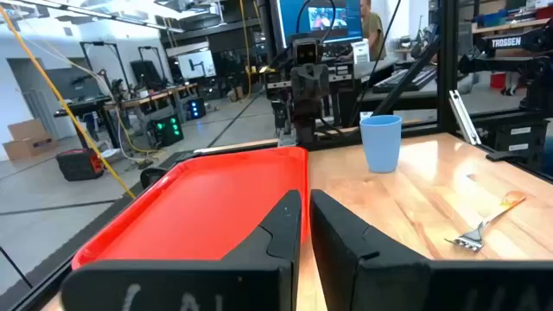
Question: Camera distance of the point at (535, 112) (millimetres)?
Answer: 679 millimetres, roughly.

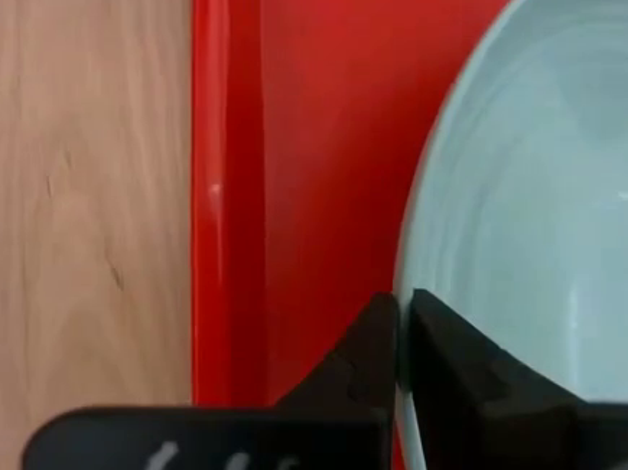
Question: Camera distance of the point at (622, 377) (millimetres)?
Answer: 160 millimetres, roughly.

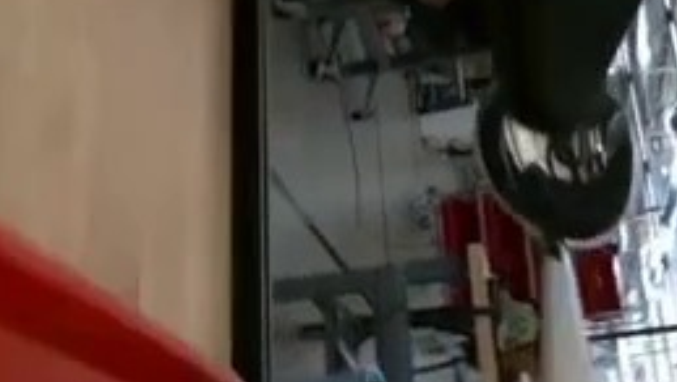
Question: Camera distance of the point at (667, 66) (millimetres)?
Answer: 4729 millimetres, roughly.

